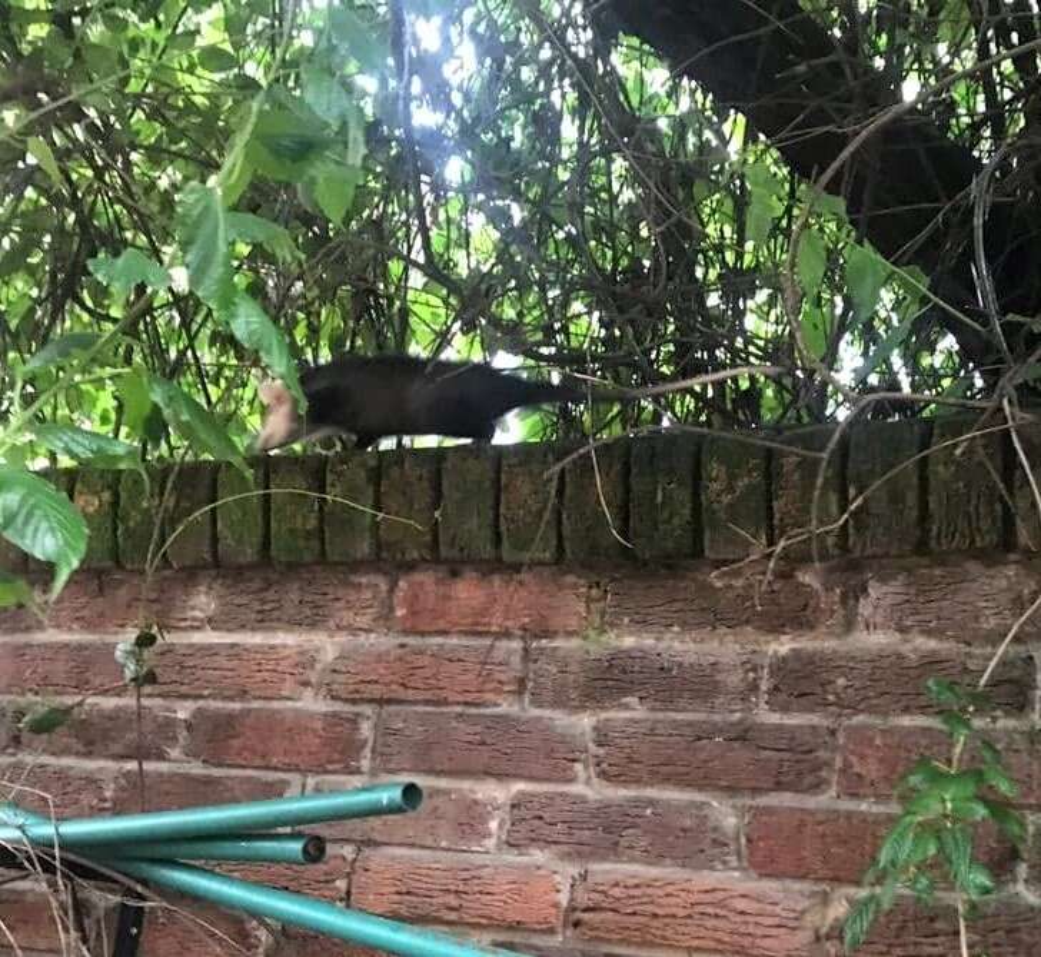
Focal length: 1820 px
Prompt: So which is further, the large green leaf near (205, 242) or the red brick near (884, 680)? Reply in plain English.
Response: Ranking the large green leaf near (205, 242) and the red brick near (884, 680) by depth, the farther comes out as the red brick.

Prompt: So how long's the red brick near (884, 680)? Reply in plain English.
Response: The object referred to as the red brick near (884, 680) is roughly 0.22 metres long.

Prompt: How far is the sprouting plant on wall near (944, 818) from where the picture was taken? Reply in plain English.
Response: The distance from the camera to the sprouting plant on wall near (944, 818) comes out to 1.29 metres.

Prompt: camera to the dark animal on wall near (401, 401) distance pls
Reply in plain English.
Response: In this image, the depth of the dark animal on wall near (401, 401) is roughly 1.94 metres.

